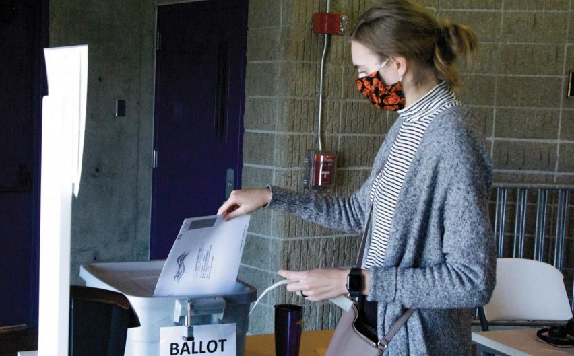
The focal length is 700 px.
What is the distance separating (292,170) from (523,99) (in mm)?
1626

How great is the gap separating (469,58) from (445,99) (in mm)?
134

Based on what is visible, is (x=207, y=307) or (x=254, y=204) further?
(x=254, y=204)

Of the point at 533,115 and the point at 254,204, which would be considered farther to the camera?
the point at 533,115

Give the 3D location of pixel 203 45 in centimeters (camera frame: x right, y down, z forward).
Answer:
(-51, -82, 429)

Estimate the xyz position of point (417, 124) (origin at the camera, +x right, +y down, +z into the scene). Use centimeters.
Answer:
(27, -11, 147)

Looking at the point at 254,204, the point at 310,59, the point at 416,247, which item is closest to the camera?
the point at 416,247

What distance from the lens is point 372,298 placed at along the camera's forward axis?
4.49ft

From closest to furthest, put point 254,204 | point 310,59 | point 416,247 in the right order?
point 416,247, point 254,204, point 310,59

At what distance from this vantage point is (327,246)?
3.99 m

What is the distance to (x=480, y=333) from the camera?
2.28 metres

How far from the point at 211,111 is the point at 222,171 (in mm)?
379

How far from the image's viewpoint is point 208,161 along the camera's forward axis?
4.27 metres

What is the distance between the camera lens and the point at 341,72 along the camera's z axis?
3.91 meters

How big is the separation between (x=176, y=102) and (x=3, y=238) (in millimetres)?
1378

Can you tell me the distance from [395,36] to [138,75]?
3542 mm

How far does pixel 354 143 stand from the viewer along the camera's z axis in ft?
13.2

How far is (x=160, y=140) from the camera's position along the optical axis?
4721 mm

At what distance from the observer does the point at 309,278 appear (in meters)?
1.39

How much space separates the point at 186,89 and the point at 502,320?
2.51m

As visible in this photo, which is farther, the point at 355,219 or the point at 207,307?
the point at 355,219

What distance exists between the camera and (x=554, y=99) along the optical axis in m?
4.36

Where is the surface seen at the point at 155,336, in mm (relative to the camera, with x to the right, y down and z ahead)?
(-260, 312, 1377)
